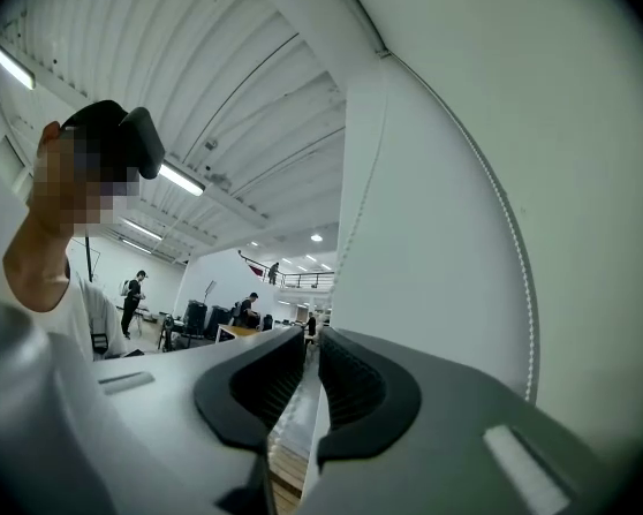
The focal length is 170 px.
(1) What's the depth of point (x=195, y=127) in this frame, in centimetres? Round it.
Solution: Around 106 centimetres.
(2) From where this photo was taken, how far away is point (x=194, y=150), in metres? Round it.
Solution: Around 1.29 metres.
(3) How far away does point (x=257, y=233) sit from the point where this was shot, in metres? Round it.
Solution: Around 2.41 metres.
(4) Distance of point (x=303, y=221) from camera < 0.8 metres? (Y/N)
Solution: N.
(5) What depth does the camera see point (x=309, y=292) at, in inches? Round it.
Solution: Around 165 inches.
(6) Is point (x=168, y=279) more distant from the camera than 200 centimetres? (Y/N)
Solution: Y.
